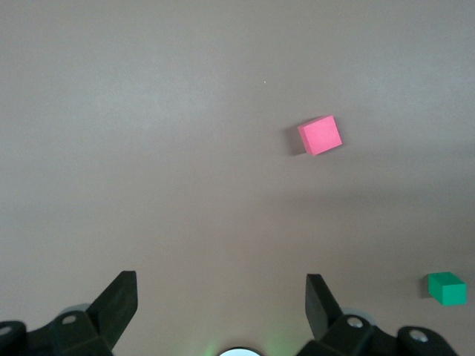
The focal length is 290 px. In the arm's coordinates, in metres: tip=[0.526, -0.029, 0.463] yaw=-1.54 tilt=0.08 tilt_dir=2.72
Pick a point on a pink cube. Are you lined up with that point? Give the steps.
Pink cube: at (319, 133)
Going straight down, the gripper lands at: (242, 175)
Offset right in the picture ≈ 0.150 m
Offset up in the picture ≈ 0.087 m
Picture right, in the arm's axes = (cos(yaw), sin(yaw)) = (cos(-1.54), sin(-1.54)) = (0.031, -1.000)
Picture up, in the arm's axes = (-sin(yaw), cos(yaw)) = (1.000, 0.031)
Move = offset right * picture right + offset up * picture up = 0.150 * (0.031, -1.000) + 0.087 * (1.000, 0.031) = (0.092, -0.147) m
Goal = tip + move = (0.526, -0.029) + (0.092, -0.147) = (0.618, -0.176) m
Length of the move = sqrt(0.092^2 + (-0.147)^2) = 0.173 m
Lined up (within 0.02 m)? 0.173 >= 0.02, so no
